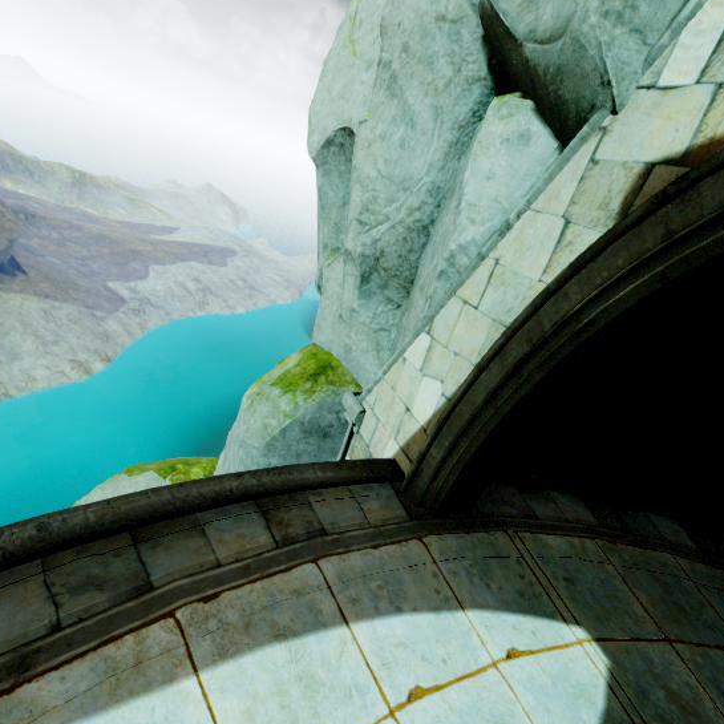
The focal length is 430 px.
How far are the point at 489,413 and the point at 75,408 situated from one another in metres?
30.6

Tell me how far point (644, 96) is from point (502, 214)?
3.72ft

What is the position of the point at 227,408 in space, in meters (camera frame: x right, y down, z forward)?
(-11.38, 4.02, 36.55)

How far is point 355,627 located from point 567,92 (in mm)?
3811

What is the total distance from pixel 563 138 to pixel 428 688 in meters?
3.83

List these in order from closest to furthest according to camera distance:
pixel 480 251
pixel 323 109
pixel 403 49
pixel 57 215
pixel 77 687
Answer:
pixel 77 687 < pixel 480 251 < pixel 403 49 < pixel 323 109 < pixel 57 215

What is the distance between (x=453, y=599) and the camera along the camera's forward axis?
10.3 feet

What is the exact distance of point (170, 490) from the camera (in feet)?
10.6

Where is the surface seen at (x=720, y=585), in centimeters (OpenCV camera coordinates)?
(372, 231, 424)

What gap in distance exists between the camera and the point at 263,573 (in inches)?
114

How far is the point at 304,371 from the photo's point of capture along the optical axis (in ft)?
20.5

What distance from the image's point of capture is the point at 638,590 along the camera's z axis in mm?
3813

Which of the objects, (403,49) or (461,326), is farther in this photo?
(403,49)

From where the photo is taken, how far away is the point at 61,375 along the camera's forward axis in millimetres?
28552

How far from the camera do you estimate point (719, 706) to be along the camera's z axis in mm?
2957

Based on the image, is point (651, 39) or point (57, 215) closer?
point (651, 39)

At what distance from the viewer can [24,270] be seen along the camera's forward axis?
103 ft

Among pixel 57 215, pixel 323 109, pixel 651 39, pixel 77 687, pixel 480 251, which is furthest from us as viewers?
pixel 57 215

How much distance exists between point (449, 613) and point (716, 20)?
3.86m

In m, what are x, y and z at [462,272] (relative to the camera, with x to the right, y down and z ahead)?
(0.89, -0.77, 3.70)

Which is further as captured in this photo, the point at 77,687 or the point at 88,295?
the point at 88,295

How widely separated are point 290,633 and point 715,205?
331 centimetres

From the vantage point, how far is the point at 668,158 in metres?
2.32
